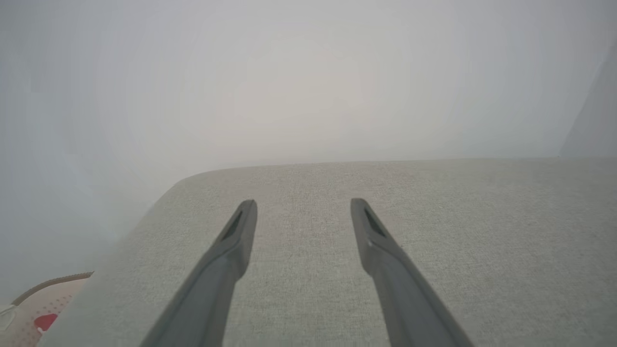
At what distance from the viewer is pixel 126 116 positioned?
0.515m

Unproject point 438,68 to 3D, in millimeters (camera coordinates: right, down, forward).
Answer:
(297, -213, 513)

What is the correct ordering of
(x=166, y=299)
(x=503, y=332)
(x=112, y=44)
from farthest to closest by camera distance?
(x=112, y=44), (x=166, y=299), (x=503, y=332)

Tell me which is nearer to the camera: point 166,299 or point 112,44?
point 166,299

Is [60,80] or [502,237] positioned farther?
[60,80]

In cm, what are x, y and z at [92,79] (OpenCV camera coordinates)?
(-44.7, -17.8, 47.2)

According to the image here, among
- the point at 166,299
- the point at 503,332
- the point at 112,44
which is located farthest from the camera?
the point at 112,44

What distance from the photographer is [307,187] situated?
14.54 inches

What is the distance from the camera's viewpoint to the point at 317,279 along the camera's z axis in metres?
0.229

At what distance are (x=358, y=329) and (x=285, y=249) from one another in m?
0.109

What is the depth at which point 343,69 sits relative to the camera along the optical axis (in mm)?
503

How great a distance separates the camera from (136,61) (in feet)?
1.527

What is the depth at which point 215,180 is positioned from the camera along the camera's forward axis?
43.1 cm

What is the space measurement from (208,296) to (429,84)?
1.968 ft

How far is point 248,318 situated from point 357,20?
52.0 cm

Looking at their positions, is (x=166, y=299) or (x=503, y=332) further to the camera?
(x=166, y=299)

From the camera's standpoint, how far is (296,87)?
515 millimetres

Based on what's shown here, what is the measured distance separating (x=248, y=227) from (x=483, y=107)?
678mm

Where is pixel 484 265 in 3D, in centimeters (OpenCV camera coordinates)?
(17.3, 9.8, 21.8)

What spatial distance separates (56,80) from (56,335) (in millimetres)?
522

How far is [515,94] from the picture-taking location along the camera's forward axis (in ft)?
1.800

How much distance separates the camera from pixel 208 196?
382mm

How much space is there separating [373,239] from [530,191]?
34.2cm
